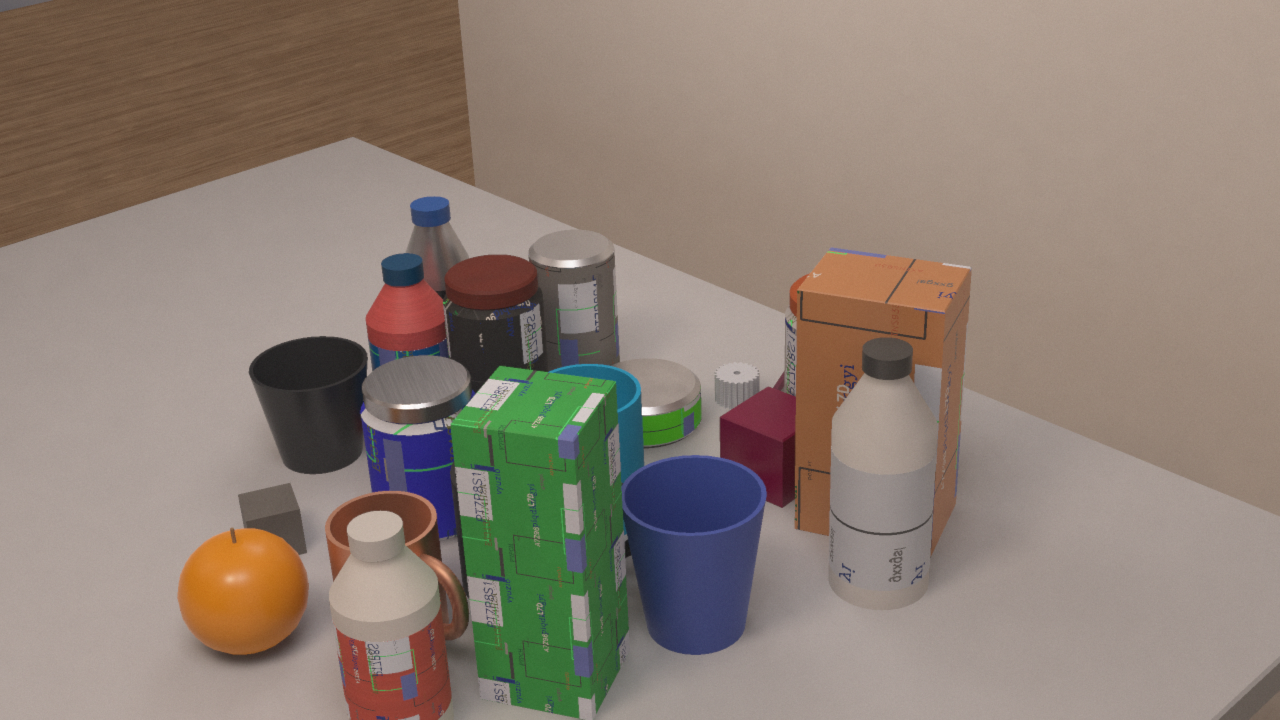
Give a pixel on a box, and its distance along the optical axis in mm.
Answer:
[544,538], 861 mm

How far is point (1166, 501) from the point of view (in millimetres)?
1090

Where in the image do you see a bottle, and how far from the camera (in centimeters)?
[389, 627], 85.3 centimeters

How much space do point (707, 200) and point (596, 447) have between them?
0.826 meters

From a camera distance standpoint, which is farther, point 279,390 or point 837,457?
point 279,390

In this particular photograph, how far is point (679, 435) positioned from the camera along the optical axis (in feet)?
3.863

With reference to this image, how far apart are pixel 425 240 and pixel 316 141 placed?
2.894 meters

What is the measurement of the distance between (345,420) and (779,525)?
32.3cm

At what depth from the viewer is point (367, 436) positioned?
105.5 centimetres

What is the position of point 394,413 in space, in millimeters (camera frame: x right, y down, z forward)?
(-160, 35, 1031)

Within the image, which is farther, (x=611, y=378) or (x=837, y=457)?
(x=611, y=378)

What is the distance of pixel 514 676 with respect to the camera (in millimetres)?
916

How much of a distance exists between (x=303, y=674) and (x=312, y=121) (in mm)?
3332

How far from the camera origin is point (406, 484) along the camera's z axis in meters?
1.052

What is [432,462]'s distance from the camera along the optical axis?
3.429 ft

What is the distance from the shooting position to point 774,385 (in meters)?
1.241

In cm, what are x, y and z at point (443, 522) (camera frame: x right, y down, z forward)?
(-13.3, 11.0, 106.9)

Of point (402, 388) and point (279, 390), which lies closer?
point (402, 388)

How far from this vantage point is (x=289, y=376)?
1190 millimetres
